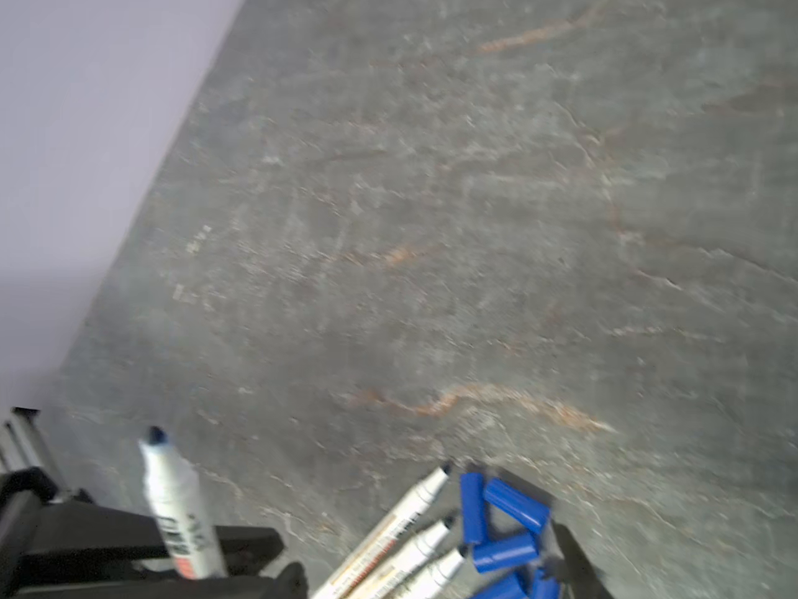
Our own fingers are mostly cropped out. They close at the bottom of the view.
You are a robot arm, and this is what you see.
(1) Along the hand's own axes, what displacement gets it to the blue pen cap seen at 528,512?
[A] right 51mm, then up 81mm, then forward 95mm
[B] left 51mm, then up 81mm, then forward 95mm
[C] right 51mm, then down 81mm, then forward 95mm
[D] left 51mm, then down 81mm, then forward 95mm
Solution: C
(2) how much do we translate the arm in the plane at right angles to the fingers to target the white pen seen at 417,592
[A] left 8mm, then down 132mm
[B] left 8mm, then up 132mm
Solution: A
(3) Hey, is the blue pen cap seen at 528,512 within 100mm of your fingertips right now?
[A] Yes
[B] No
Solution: B
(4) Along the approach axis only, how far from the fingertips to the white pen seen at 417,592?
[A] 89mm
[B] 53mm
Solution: A
